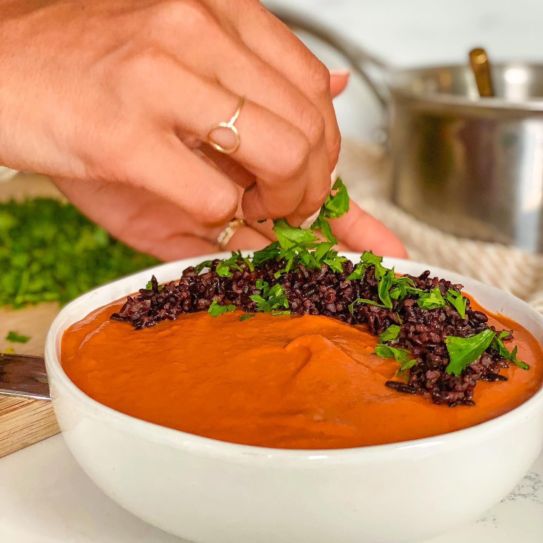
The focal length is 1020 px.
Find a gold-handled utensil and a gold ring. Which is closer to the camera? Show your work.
Gold-handled utensil: pixel (482, 71), depth: about 59.6 cm
Gold ring: pixel (230, 129), depth: about 30.2 cm
Comparison: 30.2 < 59.6
Answer: gold ring
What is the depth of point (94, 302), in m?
0.36
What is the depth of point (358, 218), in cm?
45.6
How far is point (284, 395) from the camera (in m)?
0.29
